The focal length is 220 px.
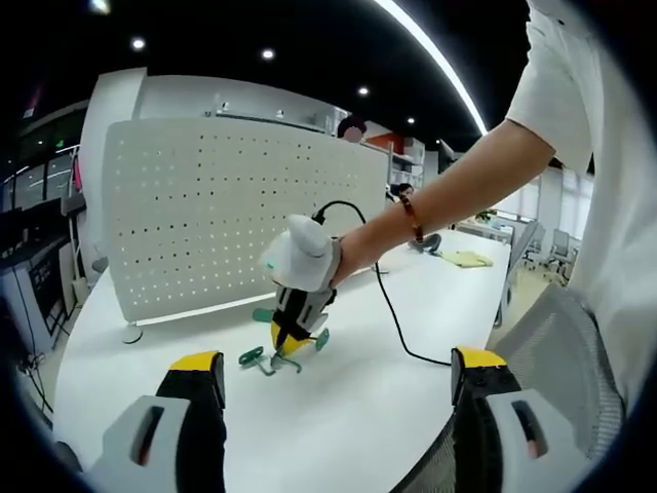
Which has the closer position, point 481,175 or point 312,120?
point 481,175

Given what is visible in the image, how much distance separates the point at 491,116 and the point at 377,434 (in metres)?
4.89

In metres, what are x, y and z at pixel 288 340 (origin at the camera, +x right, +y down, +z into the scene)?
(-0.062, 0.123, 0.278)

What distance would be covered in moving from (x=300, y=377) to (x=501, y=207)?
6.16 m

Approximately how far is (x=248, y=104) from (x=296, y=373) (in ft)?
10.41

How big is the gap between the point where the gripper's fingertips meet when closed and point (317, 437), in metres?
0.15

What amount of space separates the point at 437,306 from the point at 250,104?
315.9cm

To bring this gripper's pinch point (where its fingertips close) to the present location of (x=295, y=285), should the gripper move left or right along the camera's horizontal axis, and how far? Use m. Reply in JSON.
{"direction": "left", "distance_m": 0.039}

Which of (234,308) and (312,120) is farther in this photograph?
(312,120)

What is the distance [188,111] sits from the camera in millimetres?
1787

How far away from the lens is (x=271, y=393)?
0.22 m

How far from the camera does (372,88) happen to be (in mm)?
2880

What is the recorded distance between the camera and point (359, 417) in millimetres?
198

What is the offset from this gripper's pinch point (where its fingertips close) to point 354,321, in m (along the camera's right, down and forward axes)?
(0.042, 0.085, 0.277)

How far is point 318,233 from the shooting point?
209 millimetres

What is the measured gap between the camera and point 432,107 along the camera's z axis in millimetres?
3205

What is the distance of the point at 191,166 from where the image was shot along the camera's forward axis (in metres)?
0.29

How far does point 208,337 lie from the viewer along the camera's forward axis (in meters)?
0.30

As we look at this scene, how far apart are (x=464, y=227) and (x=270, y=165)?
12.043 ft

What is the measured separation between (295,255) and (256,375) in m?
0.18

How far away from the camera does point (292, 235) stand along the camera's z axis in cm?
21.1

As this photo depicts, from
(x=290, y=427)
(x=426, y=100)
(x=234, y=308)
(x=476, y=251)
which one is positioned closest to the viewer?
(x=290, y=427)

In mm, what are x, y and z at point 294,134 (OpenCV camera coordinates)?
(-84, -246, 403)

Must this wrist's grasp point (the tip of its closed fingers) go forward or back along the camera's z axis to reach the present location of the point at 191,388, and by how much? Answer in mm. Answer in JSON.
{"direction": "back", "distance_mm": 66}

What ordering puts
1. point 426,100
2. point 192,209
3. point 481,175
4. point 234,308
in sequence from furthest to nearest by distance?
point 426,100 → point 234,308 → point 192,209 → point 481,175

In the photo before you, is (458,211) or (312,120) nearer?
(458,211)

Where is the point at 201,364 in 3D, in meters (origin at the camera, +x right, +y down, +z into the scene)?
(-0.063, 0.053, 0.079)
